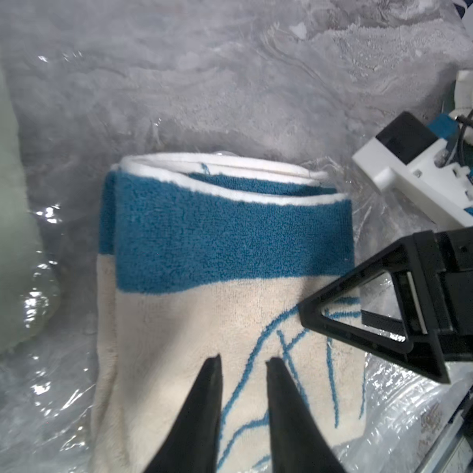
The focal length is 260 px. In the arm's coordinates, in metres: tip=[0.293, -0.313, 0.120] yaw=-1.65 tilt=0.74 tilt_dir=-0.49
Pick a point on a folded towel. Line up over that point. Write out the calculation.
Folded towel: pixel (200, 295)
Going straight down, the gripper lands at: (206, 339)
Error right in the image ~ -0.005 m
Error up in the image ~ 0.025 m
Image right, in the arm's axes = (cos(yaw), sin(yaw)) = (cos(-1.65), sin(-1.65)) = (-0.079, -0.997)
Image up, in the arm's axes = (-sin(yaw), cos(yaw)) = (0.997, -0.079)
Move = error right * image right + error up * image up = -0.005 * (-0.079, -0.997) + 0.025 * (0.997, -0.079) = (0.025, 0.003) m
New position = tip + move = (0.293, -0.313) + (0.025, 0.003) = (0.318, -0.310) m
Length of the move = sqrt(0.025**2 + 0.003**2) = 0.025 m
Lined up to begin with (within 0.02 m)? 0.025 >= 0.02, so no
